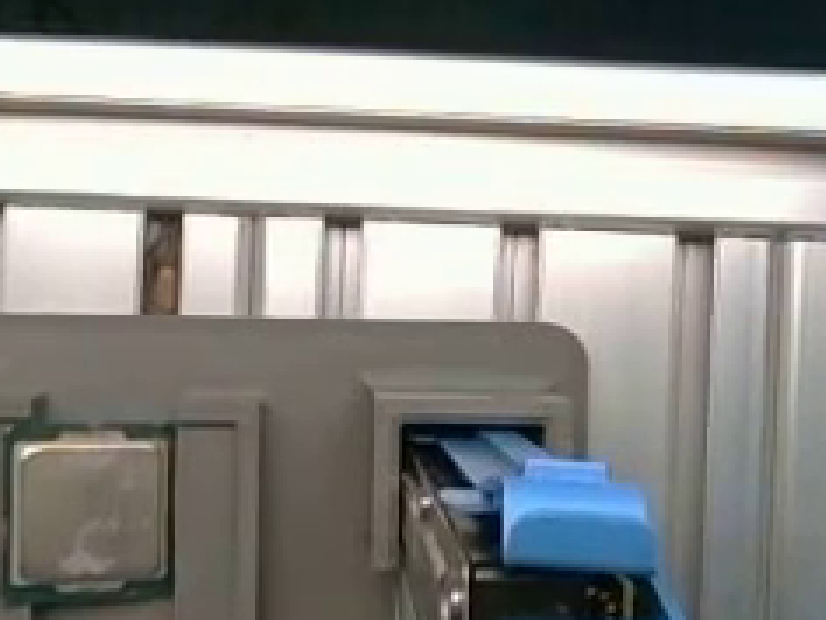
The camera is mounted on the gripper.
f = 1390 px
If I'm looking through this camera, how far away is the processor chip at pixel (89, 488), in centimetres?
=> 28.9 centimetres
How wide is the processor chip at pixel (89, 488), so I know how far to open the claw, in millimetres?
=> 33 millimetres
